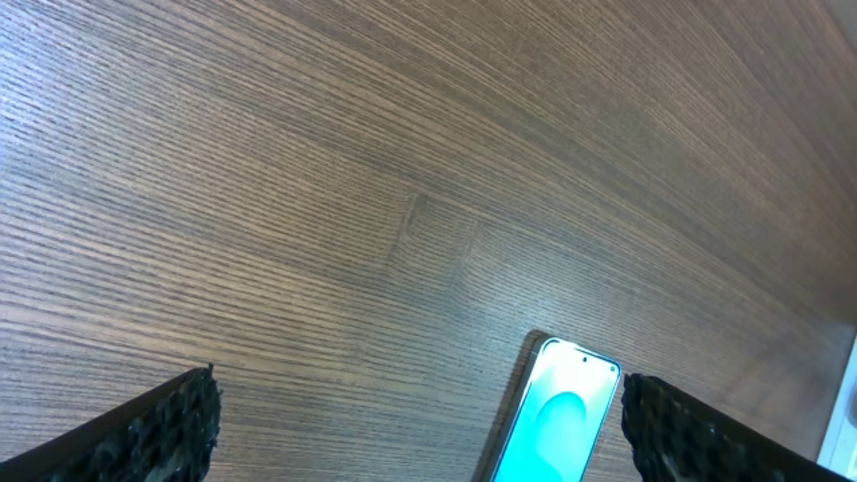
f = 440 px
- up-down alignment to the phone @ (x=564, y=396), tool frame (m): down 0.119
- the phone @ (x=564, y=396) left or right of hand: right
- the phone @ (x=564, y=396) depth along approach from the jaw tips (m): 0.115
